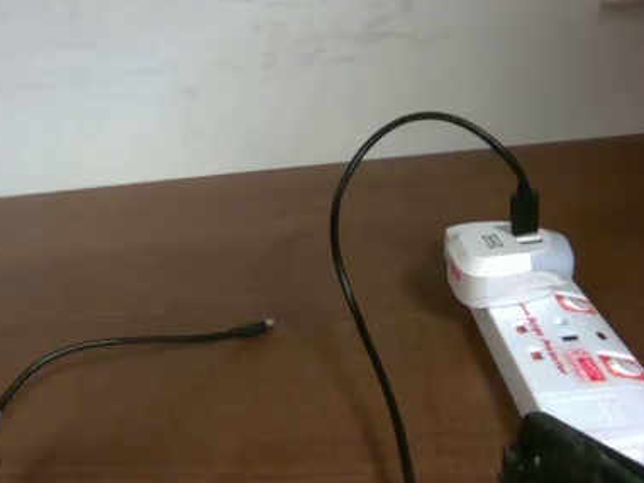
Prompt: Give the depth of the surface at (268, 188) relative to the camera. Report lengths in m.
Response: 0.580 m.

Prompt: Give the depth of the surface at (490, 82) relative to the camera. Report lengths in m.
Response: 0.594 m.

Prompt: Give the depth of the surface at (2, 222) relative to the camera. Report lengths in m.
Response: 0.553 m.

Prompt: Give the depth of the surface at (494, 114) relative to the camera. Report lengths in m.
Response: 0.610 m.

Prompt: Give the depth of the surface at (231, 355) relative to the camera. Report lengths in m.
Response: 0.362 m.

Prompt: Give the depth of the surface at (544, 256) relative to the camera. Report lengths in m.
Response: 0.349 m.

